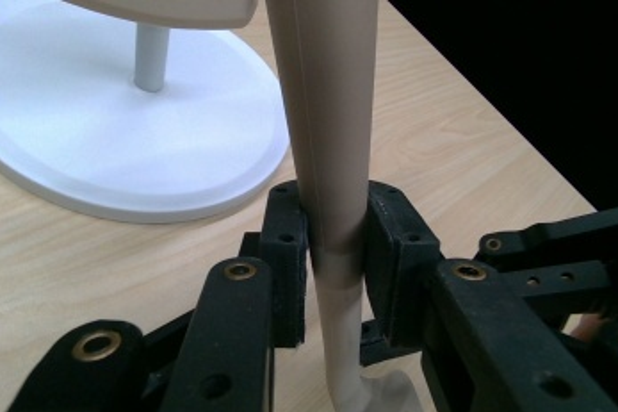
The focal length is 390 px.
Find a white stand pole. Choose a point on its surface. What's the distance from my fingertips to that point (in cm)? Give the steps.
Where the fingertips would meet: pixel (341, 236), depth ~ 11.2 cm
White stand pole: pixel (152, 36), depth ~ 22.9 cm
Ahead = object depth - fingertip depth = 22.9 - 11.2 = 11.7 cm
Right of the fingertips ~ -10.1 cm
Down from the fingertips ~ -11.2 cm
Distance = sqrt(ahead**2 + right**2 + down**2) = sqrt(11.7**2 + (-10.1)**2 + (-11.2)**2) = 19.1 cm
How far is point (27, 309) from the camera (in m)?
0.172
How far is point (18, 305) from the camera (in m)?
0.172
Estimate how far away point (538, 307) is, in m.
0.133
